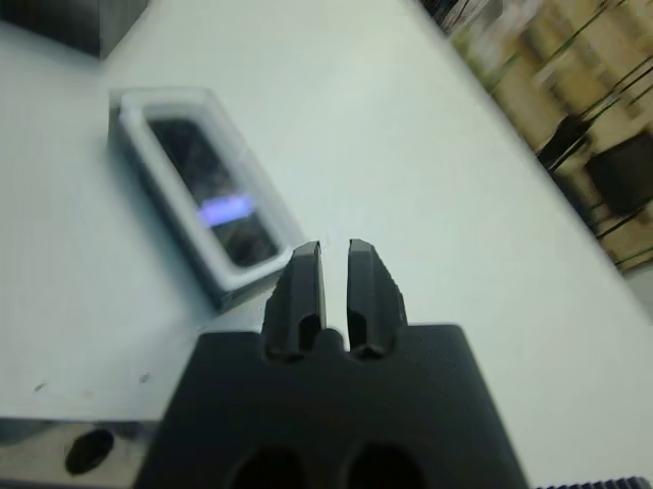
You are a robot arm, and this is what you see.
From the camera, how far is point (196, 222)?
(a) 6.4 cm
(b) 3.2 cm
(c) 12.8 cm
c
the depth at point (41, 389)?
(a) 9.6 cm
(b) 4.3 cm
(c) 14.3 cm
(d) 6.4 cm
a
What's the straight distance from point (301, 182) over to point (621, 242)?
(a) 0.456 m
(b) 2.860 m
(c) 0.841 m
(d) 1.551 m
b
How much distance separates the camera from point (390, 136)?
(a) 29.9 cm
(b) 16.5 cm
a
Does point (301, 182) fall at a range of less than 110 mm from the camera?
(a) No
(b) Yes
a
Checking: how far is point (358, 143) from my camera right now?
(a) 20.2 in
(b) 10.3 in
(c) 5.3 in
b
